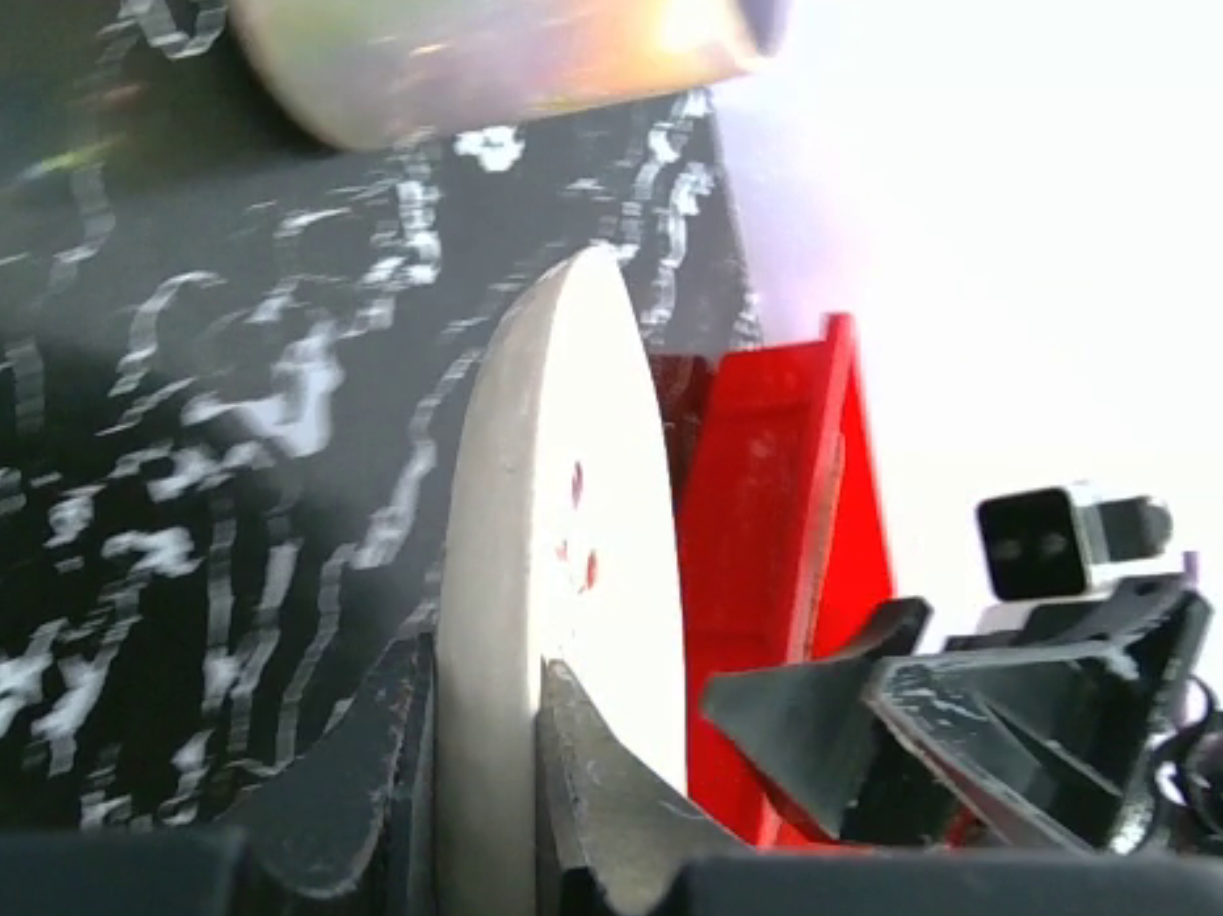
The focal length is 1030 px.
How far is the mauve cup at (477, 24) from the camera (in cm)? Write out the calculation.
Physical span ≈ 12.9 cm
Edges: (234, 24), (783, 24)
Span in pixels = 783 - 234 = 549 px
Depth = focal length * physical span / span in pixels = 1030 * 12.9 / 549 = 24.2 cm
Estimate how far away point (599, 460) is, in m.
0.237
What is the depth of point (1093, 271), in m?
0.586
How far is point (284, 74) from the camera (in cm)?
24.4
